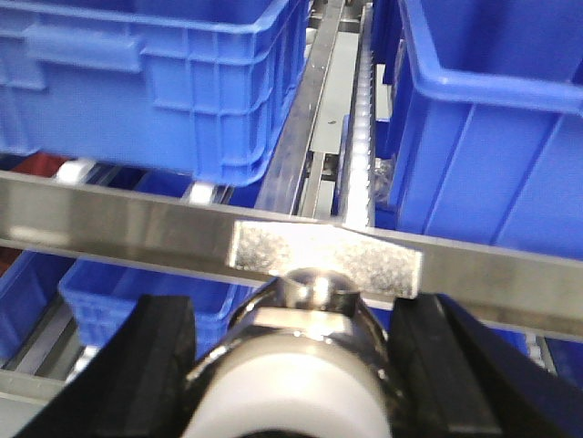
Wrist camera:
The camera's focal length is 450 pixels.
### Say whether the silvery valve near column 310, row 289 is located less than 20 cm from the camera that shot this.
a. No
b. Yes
b

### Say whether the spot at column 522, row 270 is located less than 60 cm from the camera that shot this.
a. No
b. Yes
b

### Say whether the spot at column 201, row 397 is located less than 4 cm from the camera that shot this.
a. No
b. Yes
a

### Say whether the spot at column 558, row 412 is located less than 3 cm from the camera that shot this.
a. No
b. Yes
a

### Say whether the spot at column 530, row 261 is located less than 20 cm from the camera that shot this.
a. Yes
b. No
b

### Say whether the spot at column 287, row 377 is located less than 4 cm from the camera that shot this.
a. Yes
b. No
b

